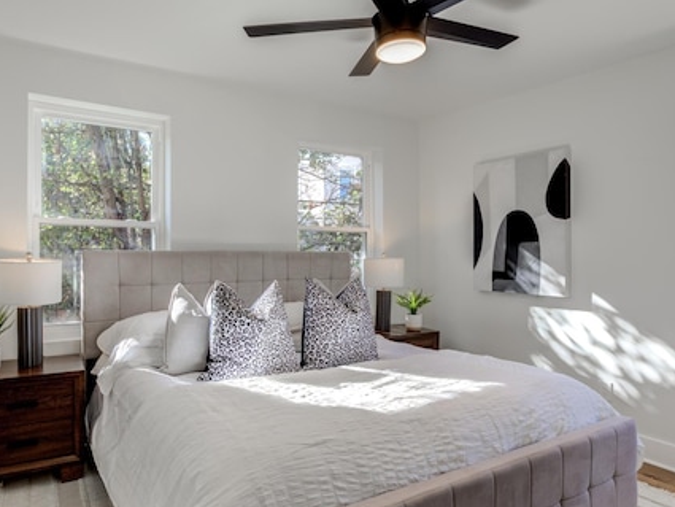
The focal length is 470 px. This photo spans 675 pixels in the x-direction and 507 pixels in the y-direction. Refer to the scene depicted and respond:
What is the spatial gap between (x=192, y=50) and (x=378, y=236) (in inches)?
92.2

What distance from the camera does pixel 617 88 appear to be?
3.40m

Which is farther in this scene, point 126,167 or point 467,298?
point 467,298

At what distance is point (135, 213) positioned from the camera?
330 cm

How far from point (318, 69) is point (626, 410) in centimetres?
313

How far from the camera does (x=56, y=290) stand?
2537mm

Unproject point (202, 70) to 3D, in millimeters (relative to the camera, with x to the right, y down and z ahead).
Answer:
(-966, -1295, 3272)

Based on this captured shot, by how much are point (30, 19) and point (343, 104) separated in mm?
2397

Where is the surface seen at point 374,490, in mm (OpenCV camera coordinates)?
(105, 722, 1465)

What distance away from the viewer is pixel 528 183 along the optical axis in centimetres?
387

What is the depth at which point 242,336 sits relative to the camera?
91.7 inches

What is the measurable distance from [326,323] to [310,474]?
50.3 inches

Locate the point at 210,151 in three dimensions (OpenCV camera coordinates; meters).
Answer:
(-0.97, -0.77, 3.50)

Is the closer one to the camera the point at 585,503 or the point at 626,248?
the point at 585,503

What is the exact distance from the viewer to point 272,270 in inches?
143

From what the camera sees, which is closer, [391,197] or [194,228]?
[194,228]

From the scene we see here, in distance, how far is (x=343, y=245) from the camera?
4382mm

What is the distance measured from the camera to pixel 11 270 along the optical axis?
7.85 feet

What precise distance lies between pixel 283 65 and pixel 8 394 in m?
2.60

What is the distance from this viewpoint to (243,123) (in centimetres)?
366

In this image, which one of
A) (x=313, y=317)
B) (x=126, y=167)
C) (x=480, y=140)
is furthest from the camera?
(x=480, y=140)

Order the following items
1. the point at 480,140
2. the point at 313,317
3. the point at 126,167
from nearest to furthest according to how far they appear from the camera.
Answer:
the point at 313,317 < the point at 126,167 < the point at 480,140

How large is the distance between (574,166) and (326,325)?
7.52 ft
